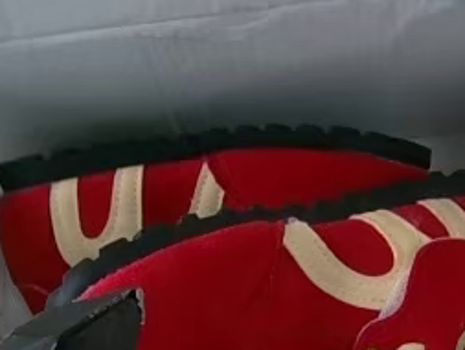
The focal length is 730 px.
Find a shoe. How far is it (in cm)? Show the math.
Location: (67, 203)
Endpoints: (0, 245), (331, 129)
Apparent size = sqrt((331 - 0)**2 + (245 - 129)**2) = 351 px
Real size ~ 12.5 cm
Distance = focal length * real size / apparent size = 730 * 12.5 / 351 = 26.0 cm
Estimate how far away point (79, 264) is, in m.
0.24
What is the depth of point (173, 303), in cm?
21.0
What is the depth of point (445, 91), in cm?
27.9
